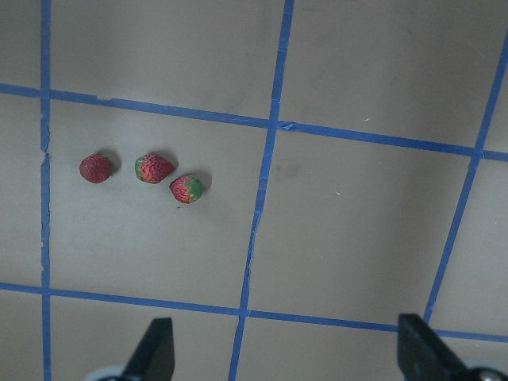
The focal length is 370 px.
<question>would 0.1 m of forward travel leave the gripper short of the strawberry seen at 152,167
(yes/no)</question>
<answer>Yes.</answer>
<question>how much do i slide the jaws over and up or down so they're lined up on the strawberry seen at 152,167</question>
<answer>Left by 0.121 m and up by 0.060 m.</answer>
